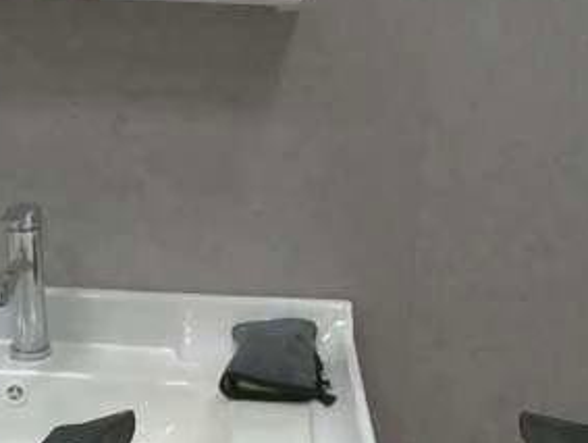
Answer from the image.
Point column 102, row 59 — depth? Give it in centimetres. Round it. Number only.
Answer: 101
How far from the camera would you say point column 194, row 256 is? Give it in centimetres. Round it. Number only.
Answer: 106
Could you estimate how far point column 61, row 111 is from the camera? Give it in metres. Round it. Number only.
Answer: 1.02
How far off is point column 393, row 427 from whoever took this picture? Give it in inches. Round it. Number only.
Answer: 44
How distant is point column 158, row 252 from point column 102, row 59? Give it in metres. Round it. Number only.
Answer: 0.25
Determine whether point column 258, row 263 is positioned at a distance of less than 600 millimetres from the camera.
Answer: No
